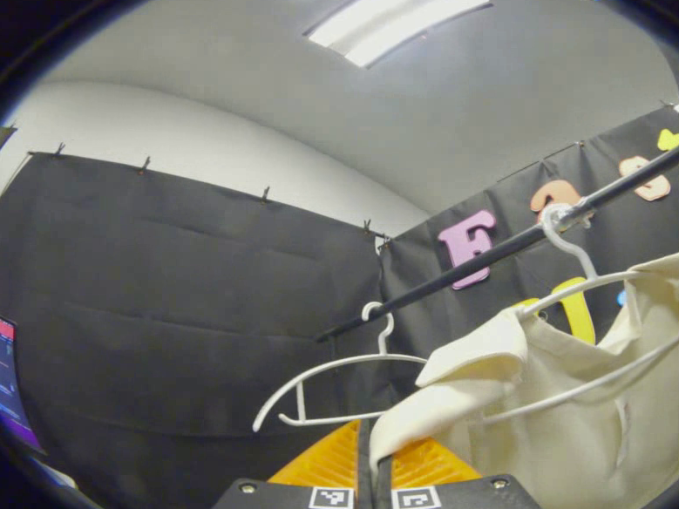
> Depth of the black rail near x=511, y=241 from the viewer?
It's about 25.9 centimeters away.
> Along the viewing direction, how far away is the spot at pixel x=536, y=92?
Somewhere near 158.4 centimeters.
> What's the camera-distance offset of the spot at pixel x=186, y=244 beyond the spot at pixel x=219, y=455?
Just about 40.7 centimeters.
